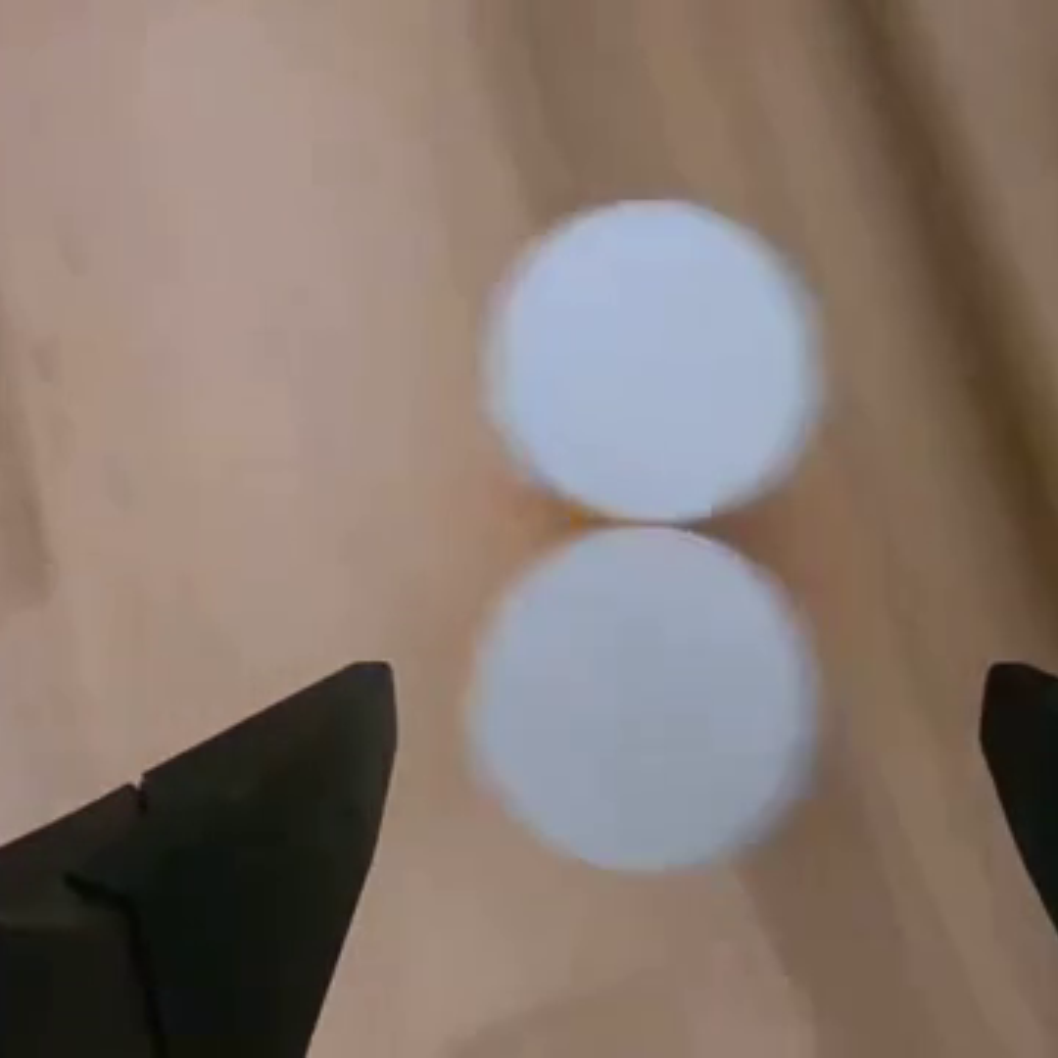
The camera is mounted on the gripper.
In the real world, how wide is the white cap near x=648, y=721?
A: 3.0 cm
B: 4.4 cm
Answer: B
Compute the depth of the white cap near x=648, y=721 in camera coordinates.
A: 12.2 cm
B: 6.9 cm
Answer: A
